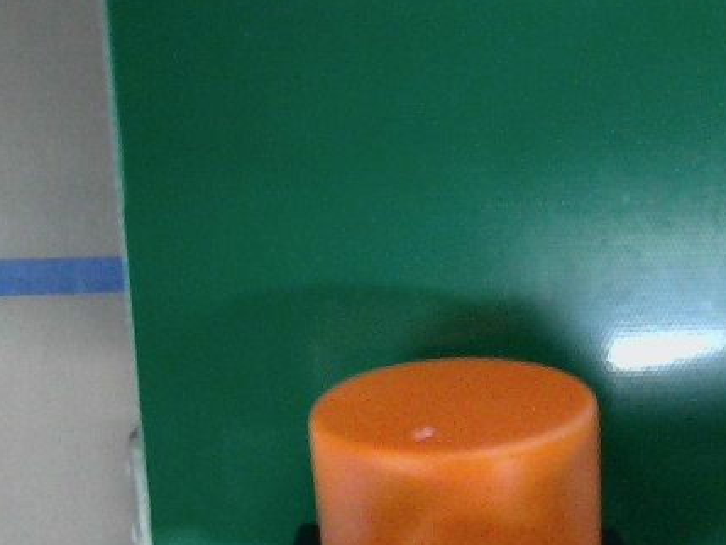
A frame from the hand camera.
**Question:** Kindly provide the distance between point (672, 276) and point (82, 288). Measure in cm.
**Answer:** around 15.6 cm

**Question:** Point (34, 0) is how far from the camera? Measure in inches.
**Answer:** around 8.1 in

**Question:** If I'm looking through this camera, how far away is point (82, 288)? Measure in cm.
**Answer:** around 22.1 cm

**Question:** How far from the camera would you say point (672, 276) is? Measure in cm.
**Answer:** around 14.6 cm

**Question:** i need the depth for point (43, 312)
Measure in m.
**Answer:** around 0.223 m

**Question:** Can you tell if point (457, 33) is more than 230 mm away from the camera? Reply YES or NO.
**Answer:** NO

